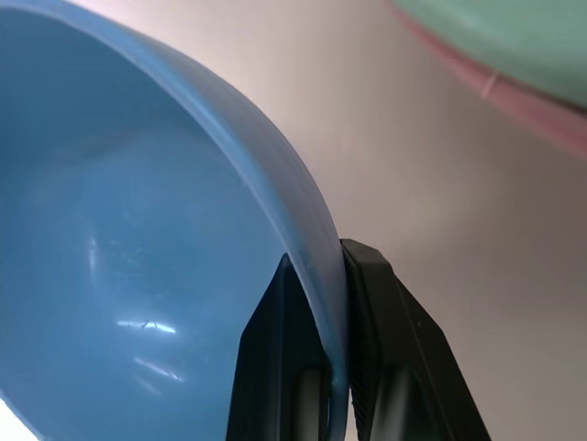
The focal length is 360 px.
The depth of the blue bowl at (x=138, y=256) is 0.14 m.
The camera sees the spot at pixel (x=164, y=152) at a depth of 0.12 m.
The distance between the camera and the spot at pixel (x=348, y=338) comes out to 0.07 m.
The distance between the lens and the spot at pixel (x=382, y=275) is 0.07 m.
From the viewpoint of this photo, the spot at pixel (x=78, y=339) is 0.14 m away.
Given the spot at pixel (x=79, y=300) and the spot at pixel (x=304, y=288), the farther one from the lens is the spot at pixel (x=79, y=300).
